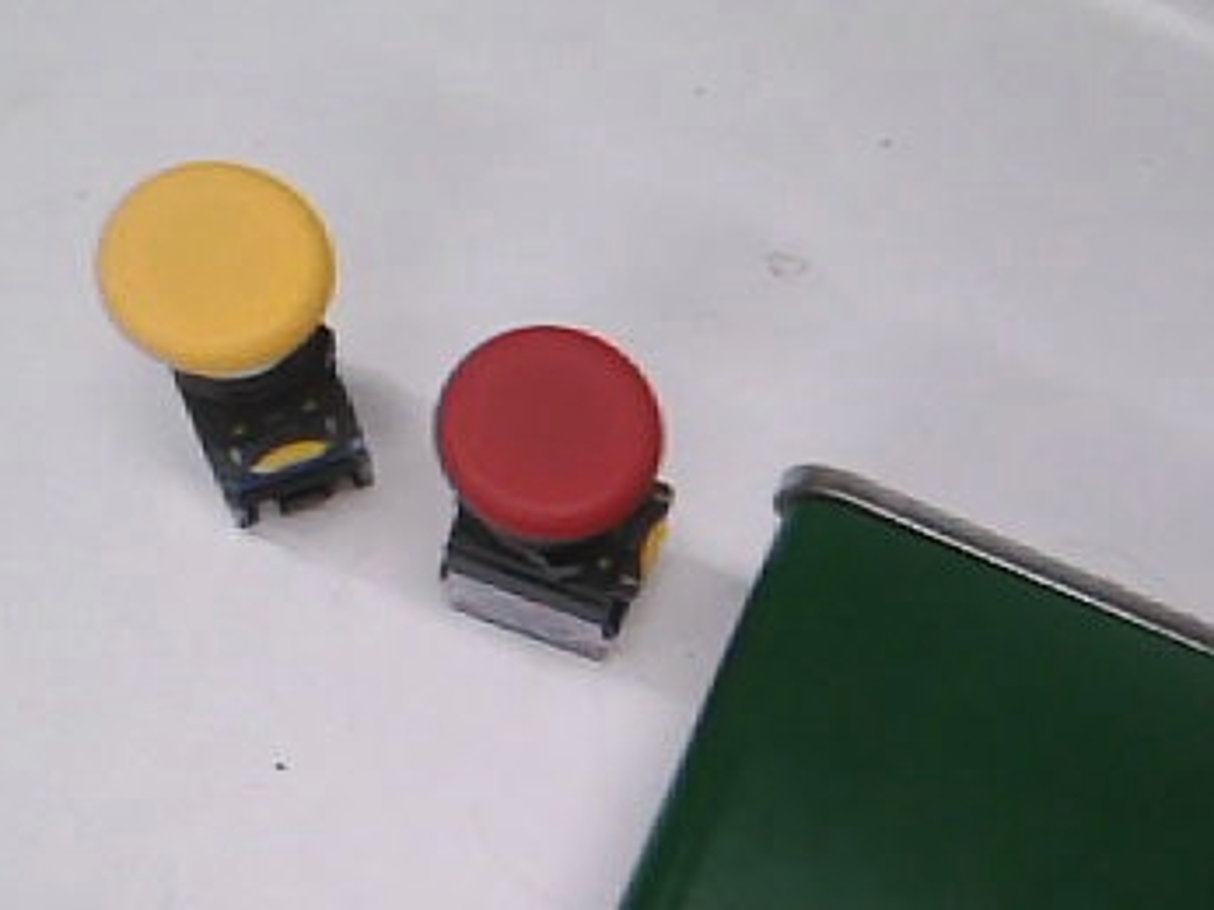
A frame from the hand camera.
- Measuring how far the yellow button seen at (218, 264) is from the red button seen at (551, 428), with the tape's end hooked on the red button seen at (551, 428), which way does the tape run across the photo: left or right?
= left
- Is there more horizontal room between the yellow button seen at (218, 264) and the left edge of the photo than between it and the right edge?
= no
